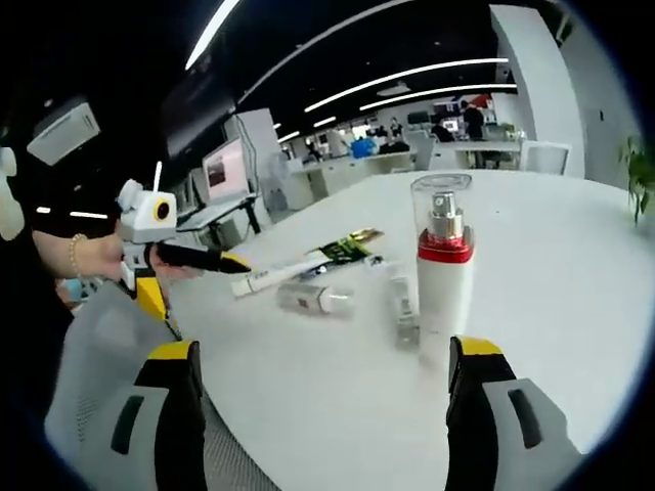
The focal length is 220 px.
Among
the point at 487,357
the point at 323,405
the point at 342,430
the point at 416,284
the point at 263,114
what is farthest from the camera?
the point at 263,114

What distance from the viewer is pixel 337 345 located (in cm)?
23.4

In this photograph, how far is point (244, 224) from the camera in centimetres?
221.2

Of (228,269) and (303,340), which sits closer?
(303,340)

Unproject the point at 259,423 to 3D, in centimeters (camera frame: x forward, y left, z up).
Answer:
(15.4, 6.4, -17.5)

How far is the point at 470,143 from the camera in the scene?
2159 mm

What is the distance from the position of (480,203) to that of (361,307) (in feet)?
1.48

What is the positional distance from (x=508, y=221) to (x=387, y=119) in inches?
225.64

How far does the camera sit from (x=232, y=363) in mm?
240

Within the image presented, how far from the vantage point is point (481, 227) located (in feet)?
1.17

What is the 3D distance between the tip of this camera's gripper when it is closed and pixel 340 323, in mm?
143

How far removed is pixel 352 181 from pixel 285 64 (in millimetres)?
2410

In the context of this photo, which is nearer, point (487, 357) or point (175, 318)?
point (487, 357)

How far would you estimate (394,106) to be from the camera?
459.4cm

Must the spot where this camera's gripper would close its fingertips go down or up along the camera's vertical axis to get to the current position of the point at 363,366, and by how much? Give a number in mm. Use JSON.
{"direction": "down", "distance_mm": 67}

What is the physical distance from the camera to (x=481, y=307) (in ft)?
0.67

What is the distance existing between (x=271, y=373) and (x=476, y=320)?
242 mm

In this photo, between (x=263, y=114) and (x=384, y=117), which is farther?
(x=384, y=117)

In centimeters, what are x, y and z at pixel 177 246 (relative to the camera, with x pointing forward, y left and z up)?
(24.4, 19.7, 0.1)

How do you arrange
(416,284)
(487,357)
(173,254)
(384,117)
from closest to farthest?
1. (487,357)
2. (173,254)
3. (416,284)
4. (384,117)

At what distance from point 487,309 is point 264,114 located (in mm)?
5428

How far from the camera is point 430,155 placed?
5.748ft

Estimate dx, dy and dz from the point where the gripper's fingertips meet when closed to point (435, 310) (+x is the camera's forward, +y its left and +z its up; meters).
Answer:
(0.011, -0.070, 0.009)

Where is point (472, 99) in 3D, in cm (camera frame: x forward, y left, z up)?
(331.0, -349.8, 347.8)

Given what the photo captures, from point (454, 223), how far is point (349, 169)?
2894 mm

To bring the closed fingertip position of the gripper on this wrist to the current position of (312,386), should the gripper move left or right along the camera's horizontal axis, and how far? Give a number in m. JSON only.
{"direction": "left", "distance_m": 0.023}

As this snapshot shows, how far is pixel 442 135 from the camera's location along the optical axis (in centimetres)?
348.4
